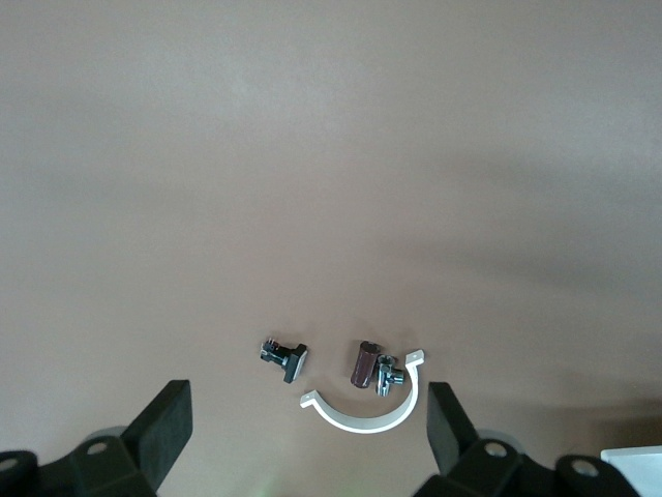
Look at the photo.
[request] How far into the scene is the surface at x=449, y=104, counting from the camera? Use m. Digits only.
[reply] 0.464
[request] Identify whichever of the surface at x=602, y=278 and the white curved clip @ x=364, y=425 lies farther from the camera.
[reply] white curved clip @ x=364, y=425
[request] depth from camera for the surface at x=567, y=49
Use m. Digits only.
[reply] 0.432
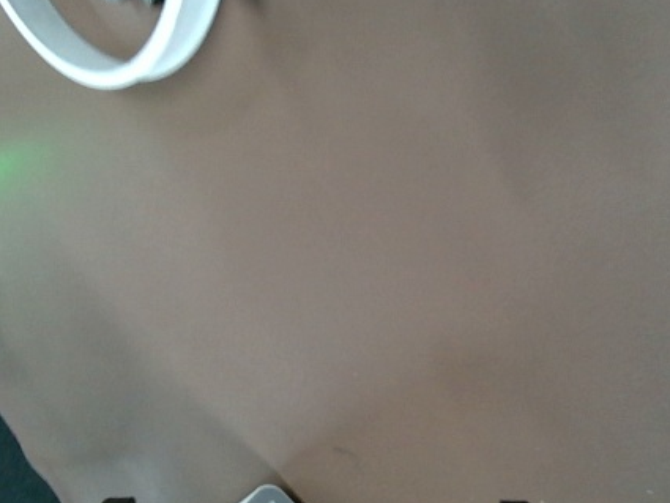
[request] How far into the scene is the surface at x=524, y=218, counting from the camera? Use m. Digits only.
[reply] 0.248
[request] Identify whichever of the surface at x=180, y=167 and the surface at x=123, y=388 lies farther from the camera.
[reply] surface at x=123, y=388
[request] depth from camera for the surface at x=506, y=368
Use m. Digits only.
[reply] 0.282
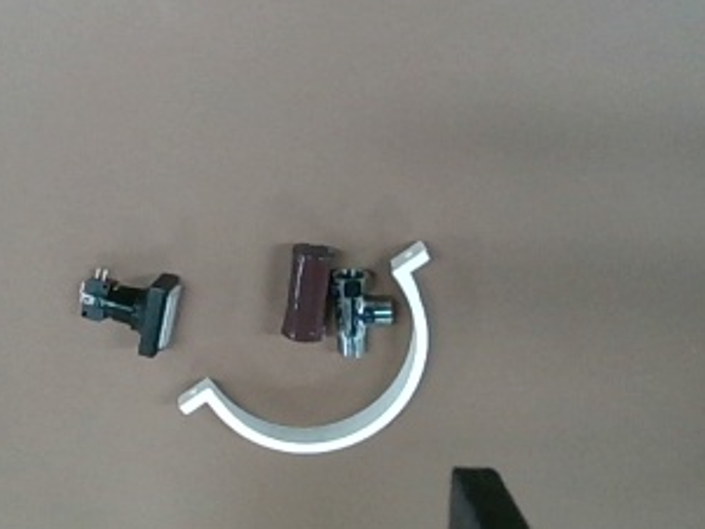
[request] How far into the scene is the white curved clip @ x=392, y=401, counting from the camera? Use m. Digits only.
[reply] 0.635
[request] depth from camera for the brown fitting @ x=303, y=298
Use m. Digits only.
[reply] 0.607
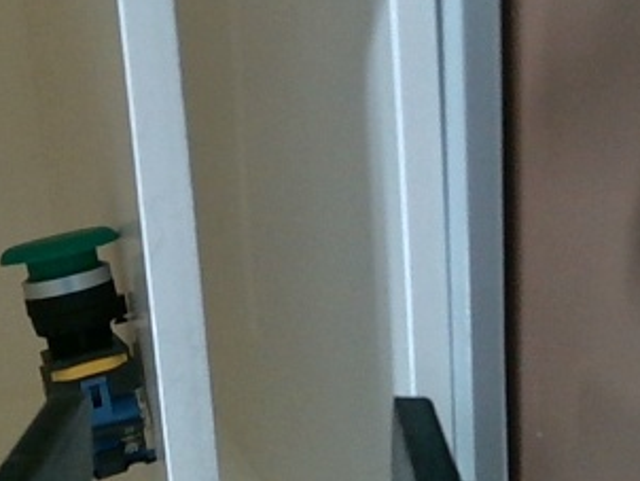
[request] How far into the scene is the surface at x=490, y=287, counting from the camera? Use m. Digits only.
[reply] 0.222
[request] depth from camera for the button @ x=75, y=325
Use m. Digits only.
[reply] 0.262
